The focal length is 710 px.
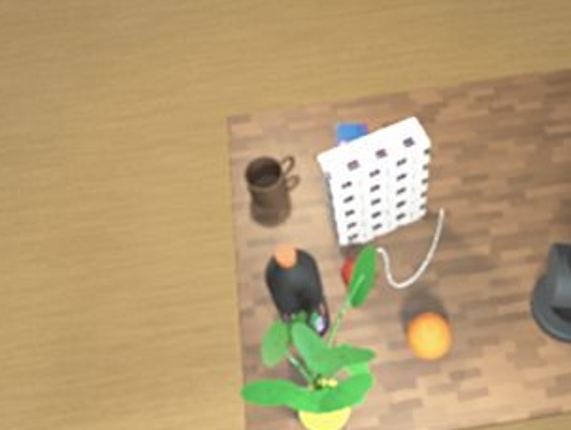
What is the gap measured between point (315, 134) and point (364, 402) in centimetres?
57.9

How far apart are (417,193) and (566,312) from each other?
34.1 cm

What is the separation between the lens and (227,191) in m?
2.41

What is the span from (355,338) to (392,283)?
12.8 cm

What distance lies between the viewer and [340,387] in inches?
39.71

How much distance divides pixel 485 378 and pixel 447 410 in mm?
89

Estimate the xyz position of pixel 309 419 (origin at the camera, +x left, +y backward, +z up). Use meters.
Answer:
(-0.042, -1.203, -0.336)

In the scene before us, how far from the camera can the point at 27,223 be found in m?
2.46

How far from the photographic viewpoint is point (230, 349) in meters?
2.16

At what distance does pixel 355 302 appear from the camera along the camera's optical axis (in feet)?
3.27

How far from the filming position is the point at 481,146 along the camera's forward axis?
148.0cm

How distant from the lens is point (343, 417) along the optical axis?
119.6cm

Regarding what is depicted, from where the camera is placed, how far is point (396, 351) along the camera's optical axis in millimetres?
1310

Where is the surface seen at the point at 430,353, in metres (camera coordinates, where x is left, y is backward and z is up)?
(-0.255, -1.247, -0.243)
